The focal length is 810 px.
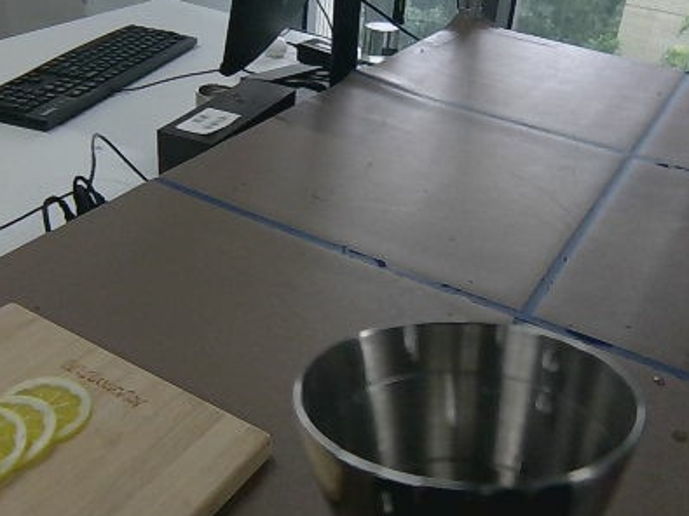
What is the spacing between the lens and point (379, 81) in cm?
112.7

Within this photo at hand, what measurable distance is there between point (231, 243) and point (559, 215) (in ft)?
1.107

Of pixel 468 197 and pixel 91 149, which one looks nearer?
pixel 468 197

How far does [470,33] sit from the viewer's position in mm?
1356

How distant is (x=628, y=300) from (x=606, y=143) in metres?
0.351

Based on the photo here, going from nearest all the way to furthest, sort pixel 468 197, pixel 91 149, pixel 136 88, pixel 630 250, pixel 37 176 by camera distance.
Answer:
pixel 630 250 < pixel 468 197 < pixel 37 176 < pixel 91 149 < pixel 136 88

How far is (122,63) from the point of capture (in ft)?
4.372

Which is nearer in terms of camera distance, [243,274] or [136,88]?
[243,274]

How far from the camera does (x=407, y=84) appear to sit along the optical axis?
112.3 centimetres

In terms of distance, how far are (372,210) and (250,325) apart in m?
0.220

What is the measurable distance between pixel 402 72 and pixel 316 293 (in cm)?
57.9

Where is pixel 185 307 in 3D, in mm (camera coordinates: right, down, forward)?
(-125, 39, 652)

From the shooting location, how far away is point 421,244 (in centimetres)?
75.9

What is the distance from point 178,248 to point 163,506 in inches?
11.88

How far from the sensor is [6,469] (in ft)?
1.543

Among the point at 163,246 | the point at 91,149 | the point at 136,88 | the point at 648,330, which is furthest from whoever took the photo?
the point at 136,88

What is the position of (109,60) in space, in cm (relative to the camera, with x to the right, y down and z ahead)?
(-38.5, -32.5, 134.4)

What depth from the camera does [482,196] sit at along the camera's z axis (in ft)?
2.789

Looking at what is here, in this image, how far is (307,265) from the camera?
2.343 feet

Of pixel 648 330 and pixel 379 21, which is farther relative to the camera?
pixel 379 21

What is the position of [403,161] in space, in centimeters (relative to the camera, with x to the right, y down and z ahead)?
(6.7, -11.0, 91.1)

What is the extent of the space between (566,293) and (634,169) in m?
0.303

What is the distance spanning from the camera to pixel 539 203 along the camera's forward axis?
0.848m
